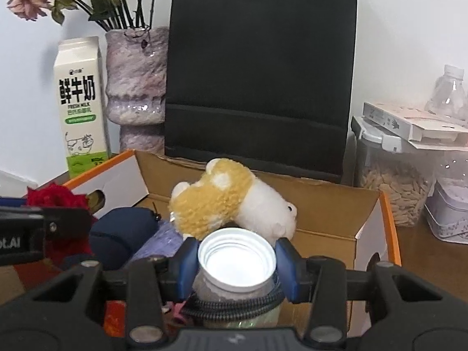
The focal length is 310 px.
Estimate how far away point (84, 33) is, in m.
0.55
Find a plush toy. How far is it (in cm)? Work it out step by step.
Location: (228, 194)
Opposite edges: (171, 196), (290, 203)
Span in the image = √((290 - 171)² + (203 - 196)²) = 119 px
True span ≈ 12.7 cm
Depth = focal length · true span / span in the image = 310 · 12.7 / 119 = 33.1 cm
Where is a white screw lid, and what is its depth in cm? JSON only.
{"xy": [452, 71], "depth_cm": 34.7}
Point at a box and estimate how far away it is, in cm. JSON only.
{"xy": [77, 68], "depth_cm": 39.5}
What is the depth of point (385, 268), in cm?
8.6
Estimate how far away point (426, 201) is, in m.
0.38
